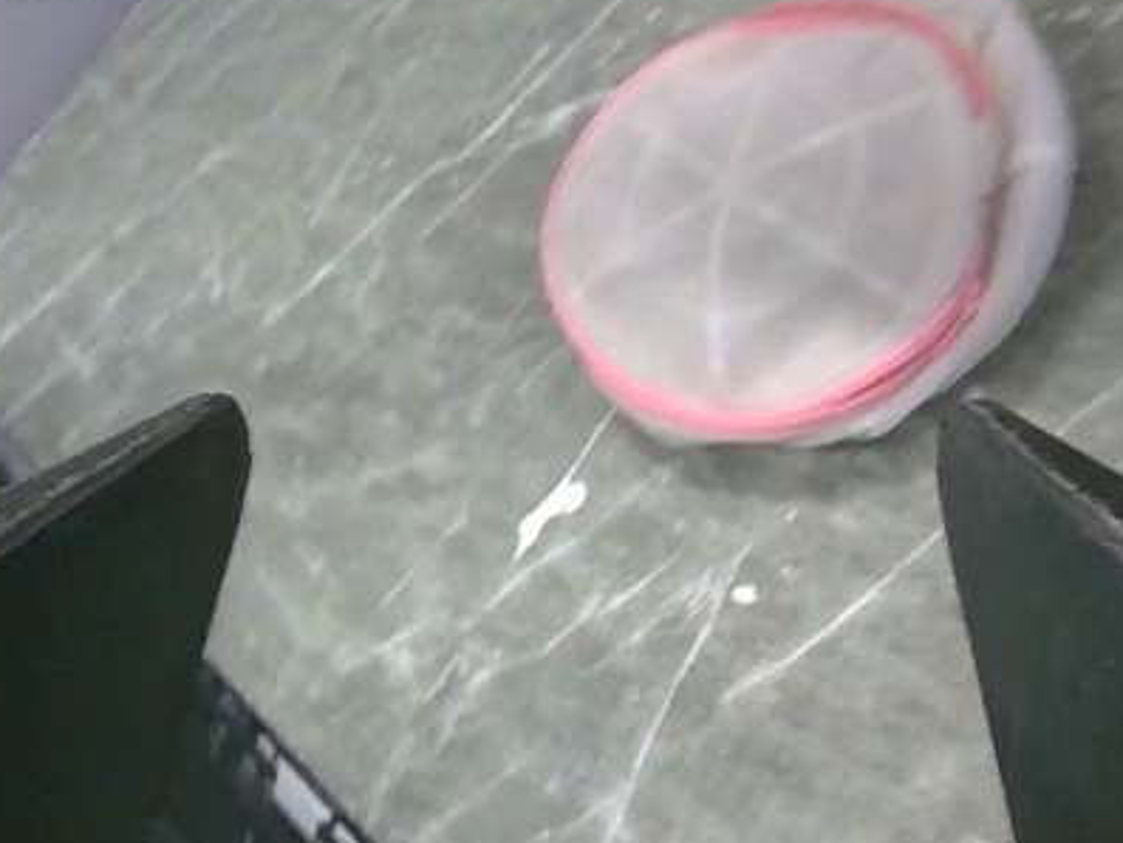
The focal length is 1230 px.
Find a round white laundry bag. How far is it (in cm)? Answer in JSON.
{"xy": [804, 219], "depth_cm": 37.9}
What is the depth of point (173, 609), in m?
0.127
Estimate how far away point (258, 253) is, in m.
0.588
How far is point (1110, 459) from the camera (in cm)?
34.9
